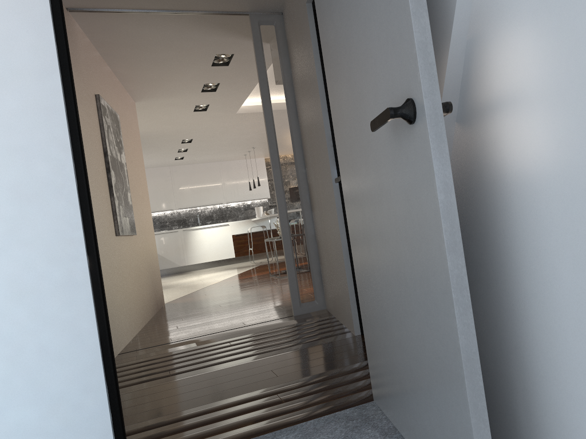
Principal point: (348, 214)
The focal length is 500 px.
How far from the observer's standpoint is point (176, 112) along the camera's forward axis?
6972mm

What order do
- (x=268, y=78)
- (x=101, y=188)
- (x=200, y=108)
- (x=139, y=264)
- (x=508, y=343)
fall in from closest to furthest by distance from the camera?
(x=508, y=343)
(x=101, y=188)
(x=268, y=78)
(x=139, y=264)
(x=200, y=108)

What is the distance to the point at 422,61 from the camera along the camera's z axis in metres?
1.09

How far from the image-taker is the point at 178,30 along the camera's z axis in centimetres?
425

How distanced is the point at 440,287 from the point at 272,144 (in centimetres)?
316

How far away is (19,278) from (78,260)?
0.54 ft

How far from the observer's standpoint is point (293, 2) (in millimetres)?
3598

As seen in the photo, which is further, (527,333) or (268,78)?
(268,78)

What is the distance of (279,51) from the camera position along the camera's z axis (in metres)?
4.19

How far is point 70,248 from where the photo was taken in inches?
62.4

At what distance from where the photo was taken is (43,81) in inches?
62.3

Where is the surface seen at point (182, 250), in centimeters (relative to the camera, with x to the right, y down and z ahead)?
(-379, 81, 1149)

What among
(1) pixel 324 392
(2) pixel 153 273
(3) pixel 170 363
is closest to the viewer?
(1) pixel 324 392

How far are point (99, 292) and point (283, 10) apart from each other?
10.4ft

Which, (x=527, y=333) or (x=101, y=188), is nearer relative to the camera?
(x=527, y=333)

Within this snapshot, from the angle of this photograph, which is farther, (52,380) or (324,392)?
(324,392)

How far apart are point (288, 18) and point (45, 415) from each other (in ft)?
10.7

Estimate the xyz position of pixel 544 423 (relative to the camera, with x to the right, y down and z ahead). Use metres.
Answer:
(0.44, 0.47, 1.13)

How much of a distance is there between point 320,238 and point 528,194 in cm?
297

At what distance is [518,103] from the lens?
105 centimetres

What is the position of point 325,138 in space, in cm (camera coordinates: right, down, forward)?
(-14, -48, 313)

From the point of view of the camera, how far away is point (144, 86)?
18.3 feet

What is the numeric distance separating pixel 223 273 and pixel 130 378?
6.75m
